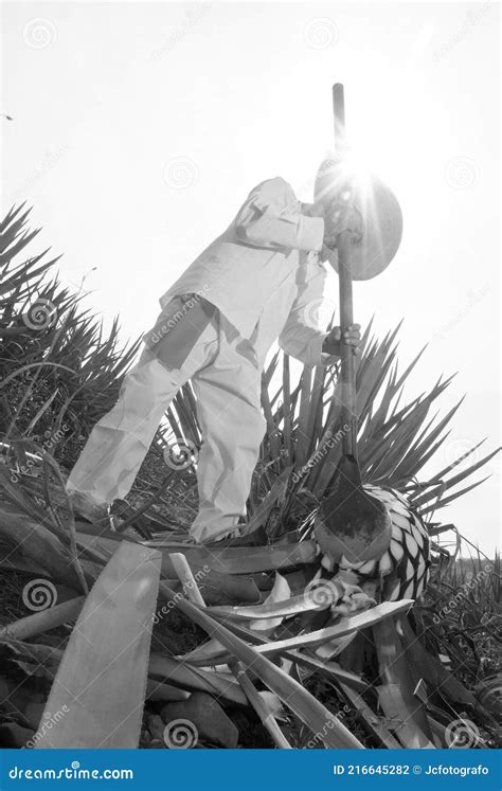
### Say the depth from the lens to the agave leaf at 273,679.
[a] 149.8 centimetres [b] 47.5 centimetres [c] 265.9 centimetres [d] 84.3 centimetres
[c] 265.9 centimetres

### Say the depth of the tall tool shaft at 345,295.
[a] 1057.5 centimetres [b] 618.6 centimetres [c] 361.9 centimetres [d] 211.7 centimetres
[c] 361.9 centimetres

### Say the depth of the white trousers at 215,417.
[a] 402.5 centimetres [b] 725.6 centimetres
[a] 402.5 centimetres

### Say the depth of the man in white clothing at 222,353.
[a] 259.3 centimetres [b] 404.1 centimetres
[b] 404.1 centimetres

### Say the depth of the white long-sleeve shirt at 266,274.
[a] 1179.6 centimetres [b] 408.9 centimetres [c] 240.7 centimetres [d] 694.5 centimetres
[b] 408.9 centimetres

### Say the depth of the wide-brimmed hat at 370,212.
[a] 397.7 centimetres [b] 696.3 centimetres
[a] 397.7 centimetres

